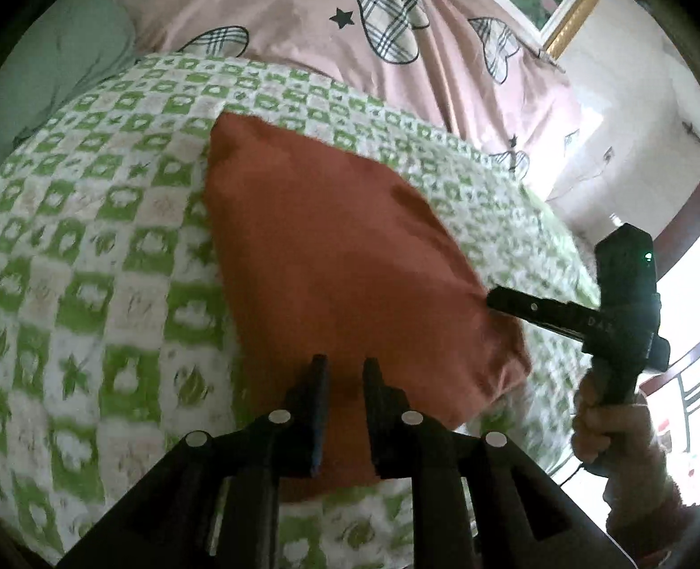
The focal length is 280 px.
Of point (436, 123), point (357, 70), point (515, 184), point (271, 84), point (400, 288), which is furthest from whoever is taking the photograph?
point (515, 184)

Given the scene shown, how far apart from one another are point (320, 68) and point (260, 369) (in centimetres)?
54.4

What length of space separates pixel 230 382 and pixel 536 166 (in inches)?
39.05

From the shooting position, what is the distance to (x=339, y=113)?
0.400 m

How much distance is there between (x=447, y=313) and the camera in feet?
0.659

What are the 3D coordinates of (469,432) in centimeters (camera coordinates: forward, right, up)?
(20.2, 10.6, -12.9)

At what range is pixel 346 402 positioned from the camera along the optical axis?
0.436 ft

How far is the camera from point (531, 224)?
530mm

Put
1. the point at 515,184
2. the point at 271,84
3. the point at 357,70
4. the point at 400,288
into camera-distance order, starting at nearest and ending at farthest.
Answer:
1. the point at 400,288
2. the point at 271,84
3. the point at 357,70
4. the point at 515,184

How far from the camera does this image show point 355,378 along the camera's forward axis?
14.2 cm

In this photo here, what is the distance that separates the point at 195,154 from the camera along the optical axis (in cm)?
22.7

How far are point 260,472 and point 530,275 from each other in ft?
1.505

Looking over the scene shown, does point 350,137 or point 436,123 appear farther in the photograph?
point 436,123

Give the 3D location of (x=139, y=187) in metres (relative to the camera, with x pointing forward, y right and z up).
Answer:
(0.178, -0.182, 0.087)

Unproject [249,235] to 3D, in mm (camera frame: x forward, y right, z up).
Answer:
(158, -61, 30)

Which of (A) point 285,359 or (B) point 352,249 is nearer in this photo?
(A) point 285,359

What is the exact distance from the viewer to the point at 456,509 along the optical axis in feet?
0.136

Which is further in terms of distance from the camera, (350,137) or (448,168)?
(448,168)

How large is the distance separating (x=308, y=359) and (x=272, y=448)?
71 millimetres

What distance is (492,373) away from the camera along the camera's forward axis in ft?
0.648

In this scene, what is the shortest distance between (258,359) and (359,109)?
19.40 inches

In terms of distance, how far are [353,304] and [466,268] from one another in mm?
144

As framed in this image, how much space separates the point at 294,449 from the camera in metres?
0.067
